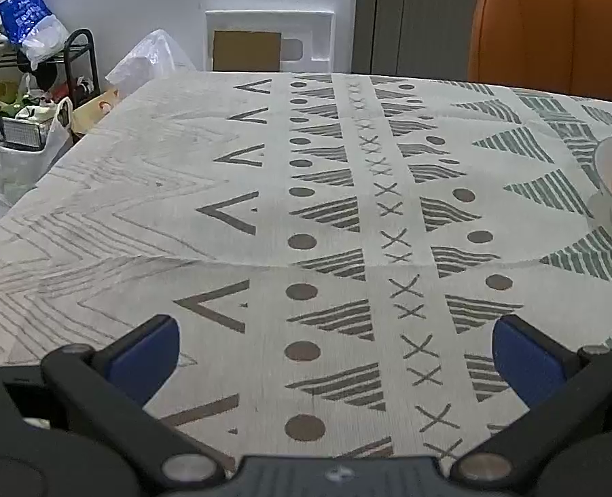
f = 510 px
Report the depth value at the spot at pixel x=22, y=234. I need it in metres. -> 0.318 m.
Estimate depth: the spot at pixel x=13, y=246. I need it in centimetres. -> 30.7 cm.
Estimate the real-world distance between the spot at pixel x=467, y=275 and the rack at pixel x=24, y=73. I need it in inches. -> 72.5 in.
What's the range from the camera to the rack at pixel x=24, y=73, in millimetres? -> 1586 mm.
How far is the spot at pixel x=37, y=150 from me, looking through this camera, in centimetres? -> 147.8 cm.
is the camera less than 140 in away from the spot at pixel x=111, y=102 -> Yes.
